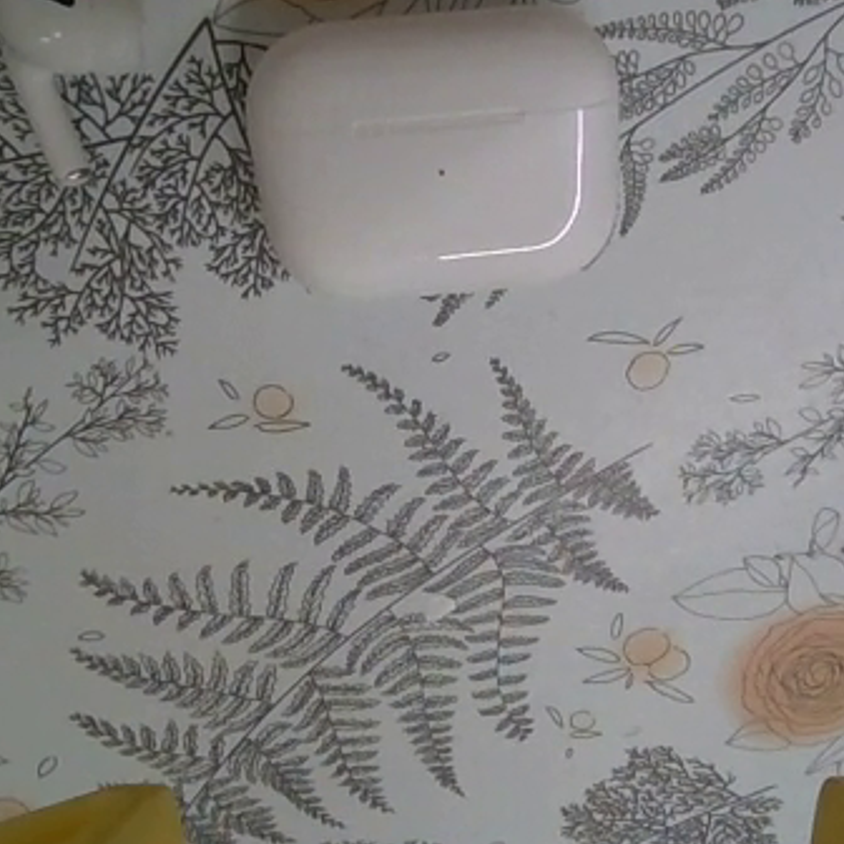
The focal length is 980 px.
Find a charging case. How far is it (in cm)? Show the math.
Pixel: (435, 151)
Endpoints: (254, 165), (615, 141)
Size in the image = sqrt((615 - 254)**2 + (165 - 141)**2) = 362 px
Physical size ~ 5.8 cm
Depth = focal length * physical size / size in the image = 980 * 5.8 / 362 = 15.7 cm
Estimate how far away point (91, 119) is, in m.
0.165
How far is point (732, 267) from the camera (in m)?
0.186
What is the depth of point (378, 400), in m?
0.192
